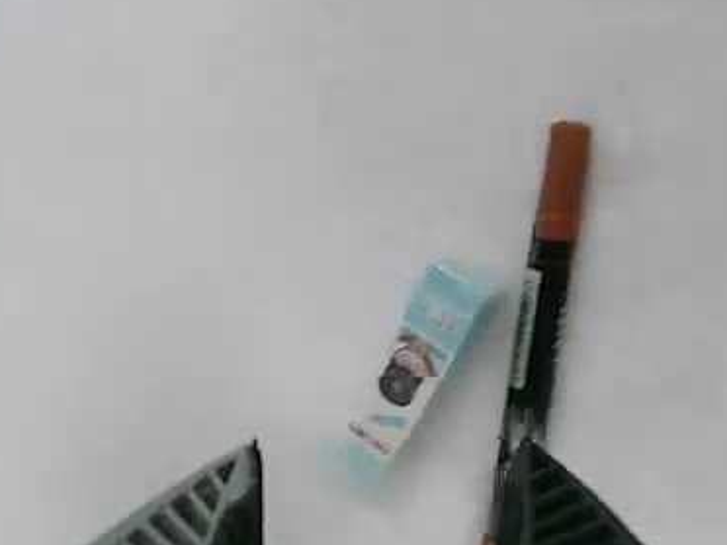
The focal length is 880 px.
(1) what depth is the pen near (546, 305) at
(Unit: mm) Use a full sentence.
Solution: The range from the camera to the pen near (546, 305) is 224 mm.
(2) the depth at the small blue box near (419, 358)? (Unit: mm) Use a full sentence.
Solution: The estimated depth of the small blue box near (419, 358) from the camera is 236 mm.
(3) At what distance from the camera does the spot at (157, 233) appear? (Unit: mm) Use a full sentence.
Solution: From the viewpoint of this photo, the spot at (157, 233) is 274 mm away.
(4) Measure the straight-line distance from the spot at (157, 233) to the small blue box near (419, 358). (Unit: mm) Use a full sentence.
Solution: Measured in 3D, the distance from the spot at (157, 233) to the small blue box near (419, 358) is 95 mm.
(5) How far is it from the pen near (546, 305) over to the spot at (532, 346)? (Unit: mm) Use a full sentence.
Solution: The vector from the pen near (546, 305) to the spot at (532, 346) has a length of 11 mm.
